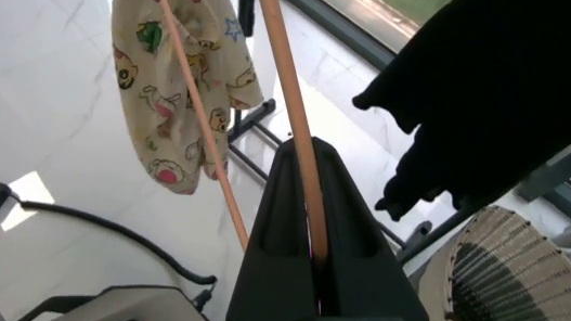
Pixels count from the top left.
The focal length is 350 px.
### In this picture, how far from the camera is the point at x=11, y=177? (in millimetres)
1081 millimetres or so.

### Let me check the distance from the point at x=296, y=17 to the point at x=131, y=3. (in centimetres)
roughly 152.1 centimetres

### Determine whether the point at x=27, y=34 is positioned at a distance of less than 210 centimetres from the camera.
yes

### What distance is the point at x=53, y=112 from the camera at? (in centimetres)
Its depth is about 125.4 centimetres.

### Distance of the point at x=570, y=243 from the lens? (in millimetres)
Approximately 1232 millimetres.

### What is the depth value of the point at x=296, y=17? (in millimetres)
1792 millimetres.

